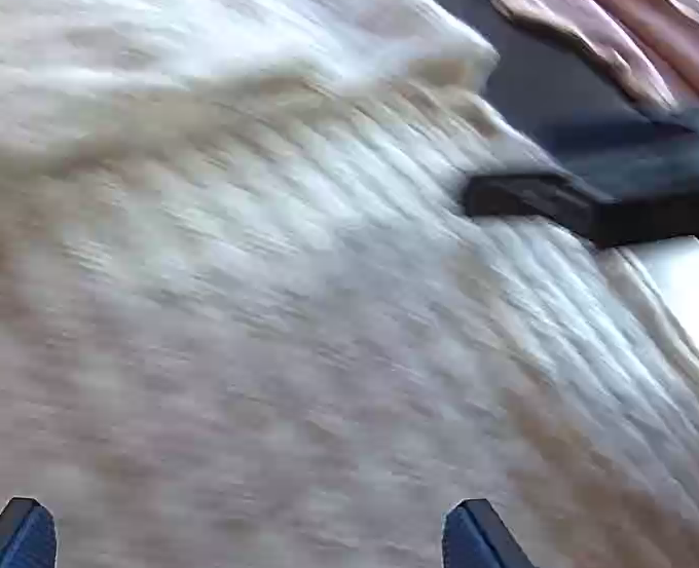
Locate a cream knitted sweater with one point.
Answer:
(75, 252)

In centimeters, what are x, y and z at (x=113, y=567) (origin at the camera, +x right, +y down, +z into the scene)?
(-6.3, 7.8, 15.1)

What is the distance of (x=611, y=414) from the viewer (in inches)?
9.53

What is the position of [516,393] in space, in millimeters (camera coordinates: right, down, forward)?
(65, 41, 233)

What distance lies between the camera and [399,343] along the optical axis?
0.785ft

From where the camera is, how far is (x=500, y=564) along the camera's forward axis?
0.093 metres

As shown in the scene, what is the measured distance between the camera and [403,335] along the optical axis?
242 mm

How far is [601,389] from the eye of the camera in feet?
0.816

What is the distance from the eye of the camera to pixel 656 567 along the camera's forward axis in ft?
0.674

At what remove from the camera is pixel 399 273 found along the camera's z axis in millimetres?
260

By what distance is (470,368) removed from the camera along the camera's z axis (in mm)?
236
